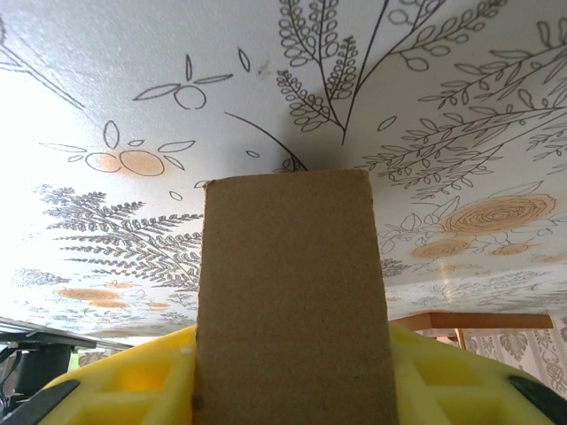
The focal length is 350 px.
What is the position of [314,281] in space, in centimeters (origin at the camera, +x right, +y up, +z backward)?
(0.6, -1.5, -7.6)

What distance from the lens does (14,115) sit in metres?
0.073

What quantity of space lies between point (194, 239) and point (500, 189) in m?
0.116

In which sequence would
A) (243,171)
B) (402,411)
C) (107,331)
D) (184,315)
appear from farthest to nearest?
(107,331), (184,315), (243,171), (402,411)

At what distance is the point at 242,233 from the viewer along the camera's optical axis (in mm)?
79

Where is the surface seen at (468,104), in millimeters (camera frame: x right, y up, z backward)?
(40, 24, -75)

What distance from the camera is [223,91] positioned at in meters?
0.069

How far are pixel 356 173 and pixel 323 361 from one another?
0.138 ft

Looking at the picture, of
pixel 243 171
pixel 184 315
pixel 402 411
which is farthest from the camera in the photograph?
pixel 184 315

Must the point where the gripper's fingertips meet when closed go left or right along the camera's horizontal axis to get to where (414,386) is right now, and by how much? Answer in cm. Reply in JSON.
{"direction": "right", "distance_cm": 2.3}

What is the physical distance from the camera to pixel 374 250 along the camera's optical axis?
7.7cm

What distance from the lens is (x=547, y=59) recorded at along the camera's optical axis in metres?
0.065

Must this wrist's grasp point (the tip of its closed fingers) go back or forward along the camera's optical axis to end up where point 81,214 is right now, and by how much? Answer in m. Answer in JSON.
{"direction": "forward", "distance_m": 0.026}

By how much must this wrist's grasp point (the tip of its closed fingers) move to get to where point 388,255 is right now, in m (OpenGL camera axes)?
(0.051, 0.012, -0.086)

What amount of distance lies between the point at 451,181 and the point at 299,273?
6.2cm

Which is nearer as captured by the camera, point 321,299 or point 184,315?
point 321,299

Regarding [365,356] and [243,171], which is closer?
[365,356]

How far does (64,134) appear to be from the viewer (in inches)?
3.12

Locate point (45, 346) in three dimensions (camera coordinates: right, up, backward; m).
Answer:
(-0.356, -0.198, -0.505)

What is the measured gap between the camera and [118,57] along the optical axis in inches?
2.39

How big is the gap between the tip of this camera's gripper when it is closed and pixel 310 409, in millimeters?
25

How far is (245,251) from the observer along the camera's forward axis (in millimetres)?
78

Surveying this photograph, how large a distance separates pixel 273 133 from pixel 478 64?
44 mm

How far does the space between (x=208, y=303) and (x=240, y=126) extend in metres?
0.041

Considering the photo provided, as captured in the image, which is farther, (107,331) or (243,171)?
(107,331)

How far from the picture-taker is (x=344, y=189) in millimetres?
80

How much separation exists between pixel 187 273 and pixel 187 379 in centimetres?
13.1
